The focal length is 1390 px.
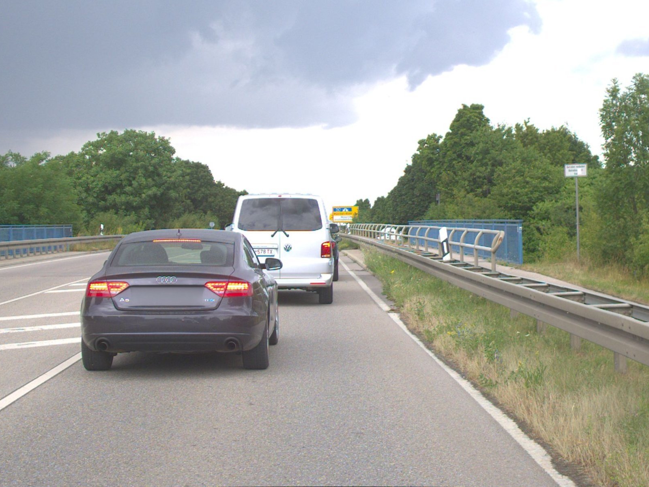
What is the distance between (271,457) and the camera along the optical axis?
29.1 feet

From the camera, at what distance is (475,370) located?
13.4 meters

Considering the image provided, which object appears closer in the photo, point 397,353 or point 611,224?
point 397,353

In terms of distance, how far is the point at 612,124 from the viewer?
33761mm

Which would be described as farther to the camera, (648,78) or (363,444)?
(648,78)

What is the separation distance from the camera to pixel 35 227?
56.8 meters

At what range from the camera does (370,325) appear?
19.7 meters

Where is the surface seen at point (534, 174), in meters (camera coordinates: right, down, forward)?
(10.70, -3.48, 70.80)

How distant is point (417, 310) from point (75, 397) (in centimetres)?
1044

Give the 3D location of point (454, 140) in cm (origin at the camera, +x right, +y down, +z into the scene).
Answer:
(706, -554, 7521)

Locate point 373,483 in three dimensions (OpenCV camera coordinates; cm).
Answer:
(28, 137, 801)

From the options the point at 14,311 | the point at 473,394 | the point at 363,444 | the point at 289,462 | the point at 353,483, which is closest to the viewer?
the point at 353,483

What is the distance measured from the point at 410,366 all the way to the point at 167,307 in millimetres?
2753

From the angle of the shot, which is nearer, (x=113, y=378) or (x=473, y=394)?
(x=473, y=394)

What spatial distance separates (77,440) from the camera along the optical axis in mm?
9568

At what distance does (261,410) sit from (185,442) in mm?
1647

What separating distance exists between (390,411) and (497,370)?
184 centimetres

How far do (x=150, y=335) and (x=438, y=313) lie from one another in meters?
7.19

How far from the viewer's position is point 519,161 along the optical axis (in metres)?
71.5

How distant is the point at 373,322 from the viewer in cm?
2015

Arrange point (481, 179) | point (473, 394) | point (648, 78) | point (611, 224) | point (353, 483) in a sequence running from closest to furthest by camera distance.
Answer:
point (353, 483) < point (473, 394) < point (648, 78) < point (611, 224) < point (481, 179)

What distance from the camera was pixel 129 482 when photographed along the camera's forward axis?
26.5 ft

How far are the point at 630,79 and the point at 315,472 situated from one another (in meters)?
27.1
